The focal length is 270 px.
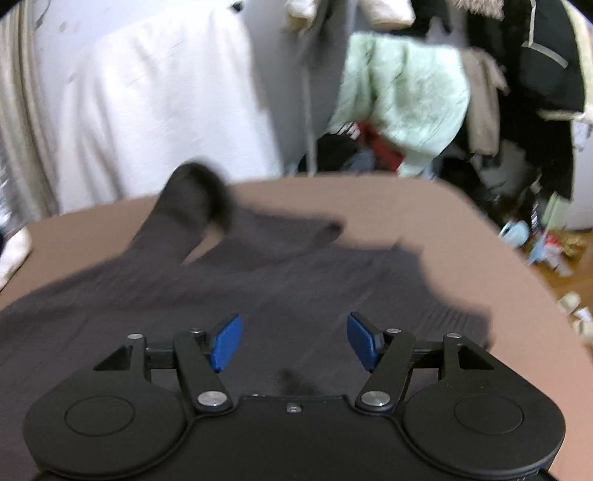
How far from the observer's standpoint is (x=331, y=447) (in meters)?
0.042

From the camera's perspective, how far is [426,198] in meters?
0.478

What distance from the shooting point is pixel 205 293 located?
302 mm

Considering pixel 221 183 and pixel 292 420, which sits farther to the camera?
pixel 221 183

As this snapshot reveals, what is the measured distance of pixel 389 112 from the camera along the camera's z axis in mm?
835

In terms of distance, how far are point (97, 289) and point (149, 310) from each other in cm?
10.0

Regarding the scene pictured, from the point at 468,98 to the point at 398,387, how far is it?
1073 mm

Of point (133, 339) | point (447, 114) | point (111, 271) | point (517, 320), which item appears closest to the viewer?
point (133, 339)

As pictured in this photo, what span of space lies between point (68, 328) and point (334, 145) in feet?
3.127

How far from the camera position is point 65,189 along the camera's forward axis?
71.3 cm

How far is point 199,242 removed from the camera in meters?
0.405

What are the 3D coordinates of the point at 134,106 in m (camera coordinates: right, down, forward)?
(-0.460, -0.433, 0.620)

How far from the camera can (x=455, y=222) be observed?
0.407 meters

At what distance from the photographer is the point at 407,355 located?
0.249 feet

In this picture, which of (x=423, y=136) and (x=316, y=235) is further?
(x=423, y=136)

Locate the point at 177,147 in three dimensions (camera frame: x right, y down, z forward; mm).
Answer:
(-333, -311, 707)

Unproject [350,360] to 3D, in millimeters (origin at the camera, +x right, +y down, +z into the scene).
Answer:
(52, 94, 226)

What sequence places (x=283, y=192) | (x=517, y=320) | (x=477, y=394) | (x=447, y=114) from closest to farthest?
(x=477, y=394), (x=517, y=320), (x=283, y=192), (x=447, y=114)

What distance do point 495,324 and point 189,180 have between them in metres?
0.481

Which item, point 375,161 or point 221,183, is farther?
point 375,161

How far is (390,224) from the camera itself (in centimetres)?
40.8

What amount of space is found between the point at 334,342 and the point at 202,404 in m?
0.205

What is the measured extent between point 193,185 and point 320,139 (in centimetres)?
65.6
